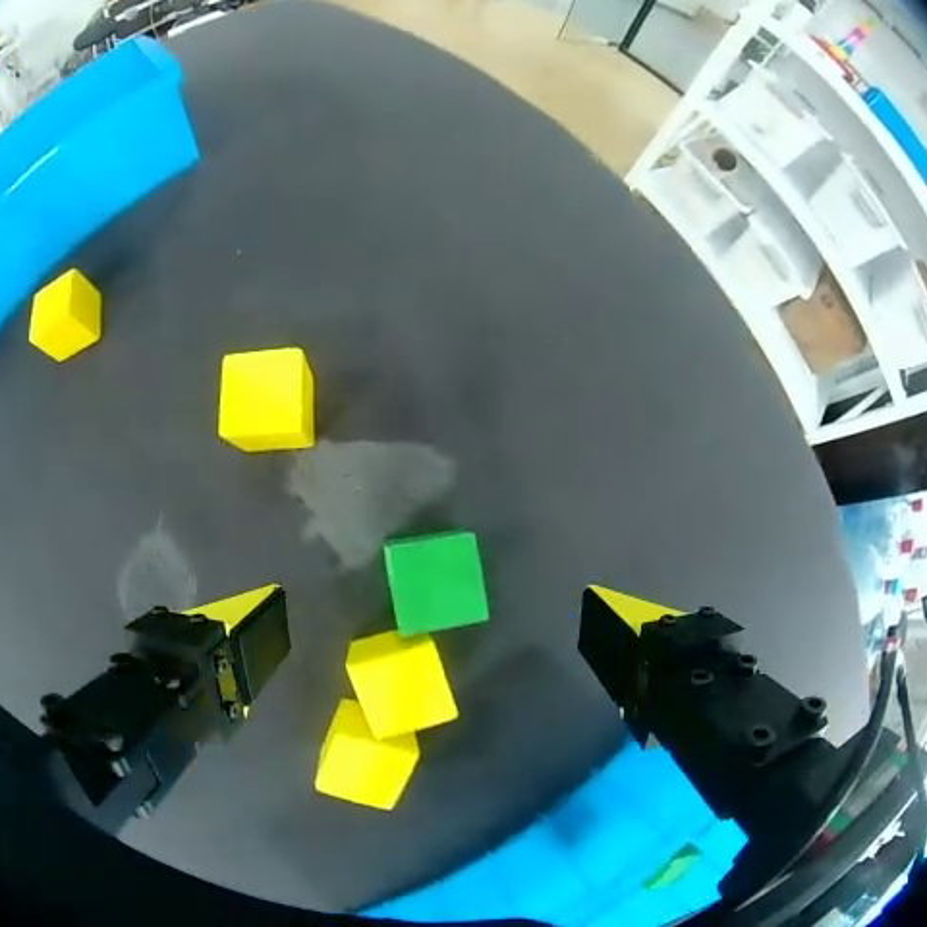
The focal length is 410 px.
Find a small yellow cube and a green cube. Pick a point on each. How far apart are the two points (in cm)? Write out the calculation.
Small yellow cube: at (394, 671), depth ≈ 11.1 cm
Green cube: at (433, 570), depth ≈ 11.9 cm
Gap across the image ≈ 3.3 cm
Depth gap = 11.9 - 11.1 = 0.8 cm
Distance = √(gap across the image² + depth gap²) = √(3.3² + 0.8²) = 3.4 cm
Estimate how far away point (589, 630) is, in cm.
9.9
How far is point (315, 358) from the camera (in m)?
0.15
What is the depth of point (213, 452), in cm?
14.2
